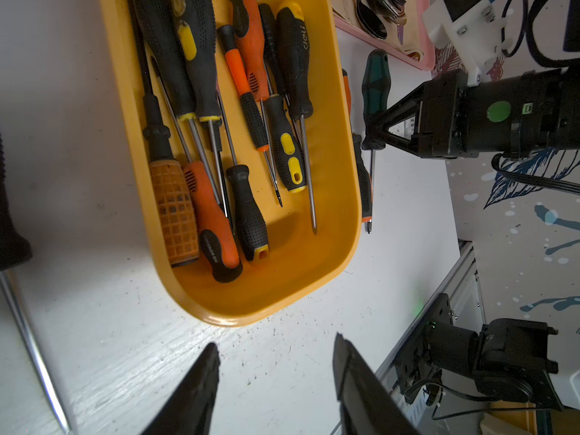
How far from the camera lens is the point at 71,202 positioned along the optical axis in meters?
0.134

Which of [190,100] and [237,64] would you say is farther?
[237,64]

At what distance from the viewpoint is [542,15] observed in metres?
0.446

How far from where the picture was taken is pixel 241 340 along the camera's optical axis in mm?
203

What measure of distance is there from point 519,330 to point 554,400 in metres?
0.072

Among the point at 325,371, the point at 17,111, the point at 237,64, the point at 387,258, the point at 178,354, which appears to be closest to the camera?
the point at 17,111

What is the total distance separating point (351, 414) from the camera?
81 millimetres

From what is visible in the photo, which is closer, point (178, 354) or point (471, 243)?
point (178, 354)

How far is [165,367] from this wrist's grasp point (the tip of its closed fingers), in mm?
115

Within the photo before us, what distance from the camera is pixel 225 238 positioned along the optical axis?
16.7 cm

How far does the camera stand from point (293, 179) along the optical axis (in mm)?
217

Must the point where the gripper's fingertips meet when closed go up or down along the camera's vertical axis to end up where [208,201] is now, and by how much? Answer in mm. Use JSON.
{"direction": "up", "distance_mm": 60}

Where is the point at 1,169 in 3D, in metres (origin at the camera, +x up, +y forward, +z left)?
(0.021, 0.106, 0.135)

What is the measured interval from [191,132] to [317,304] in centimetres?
19.9

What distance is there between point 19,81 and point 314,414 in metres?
0.334

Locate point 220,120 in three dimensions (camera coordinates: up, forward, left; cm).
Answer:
(6.8, 18.0, 5.3)

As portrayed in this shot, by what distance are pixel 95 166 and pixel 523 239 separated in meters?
0.753

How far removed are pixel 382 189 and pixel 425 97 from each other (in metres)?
0.157

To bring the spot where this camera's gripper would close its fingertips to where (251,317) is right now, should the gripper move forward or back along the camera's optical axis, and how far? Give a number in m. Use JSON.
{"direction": "forward", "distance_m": 0.038}

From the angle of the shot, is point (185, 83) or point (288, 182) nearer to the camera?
point (185, 83)

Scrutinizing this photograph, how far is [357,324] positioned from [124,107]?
0.309 meters

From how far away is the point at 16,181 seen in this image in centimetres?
11.9

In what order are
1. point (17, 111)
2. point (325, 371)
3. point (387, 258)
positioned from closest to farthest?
point (17, 111), point (325, 371), point (387, 258)

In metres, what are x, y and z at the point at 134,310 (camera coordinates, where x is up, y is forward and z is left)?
(-0.056, 0.153, 0.101)

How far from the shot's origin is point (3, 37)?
117mm

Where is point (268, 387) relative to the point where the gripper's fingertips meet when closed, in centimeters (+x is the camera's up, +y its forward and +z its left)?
(-9.3, 12.2, 1.5)

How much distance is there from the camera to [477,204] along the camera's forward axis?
0.597 meters
